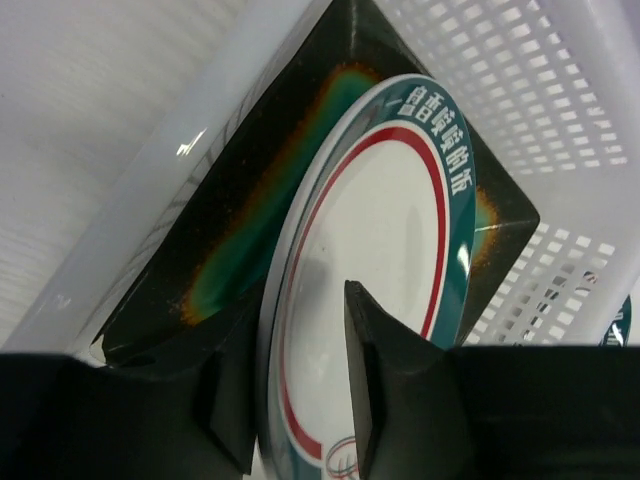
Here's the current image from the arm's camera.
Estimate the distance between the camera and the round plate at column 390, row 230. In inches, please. 7.6
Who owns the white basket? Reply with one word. Unknown
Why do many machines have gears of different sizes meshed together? Meshing gears of different sizes lets a machine trade speed for turning force, or the other way around.
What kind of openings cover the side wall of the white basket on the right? It has rows of small, roughly rectangular holes in a grid.
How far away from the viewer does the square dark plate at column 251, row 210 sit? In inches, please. 7.1
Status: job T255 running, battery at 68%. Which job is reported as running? Job T255
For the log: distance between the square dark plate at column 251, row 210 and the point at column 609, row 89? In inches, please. 7.3
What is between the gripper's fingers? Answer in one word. Plate
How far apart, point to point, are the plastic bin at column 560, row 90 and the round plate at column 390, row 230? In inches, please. 4.7
